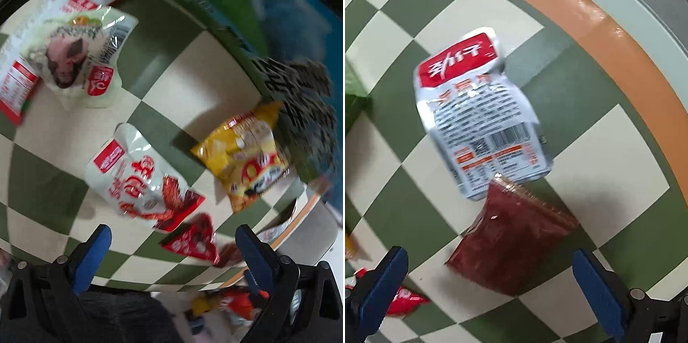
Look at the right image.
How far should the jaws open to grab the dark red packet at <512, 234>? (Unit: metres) about 0.061 metres
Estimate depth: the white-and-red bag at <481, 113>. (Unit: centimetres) about 14.3 centimetres
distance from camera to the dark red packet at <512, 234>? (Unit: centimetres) about 15.7 centimetres
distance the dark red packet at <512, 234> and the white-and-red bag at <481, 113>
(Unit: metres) about 0.091 metres
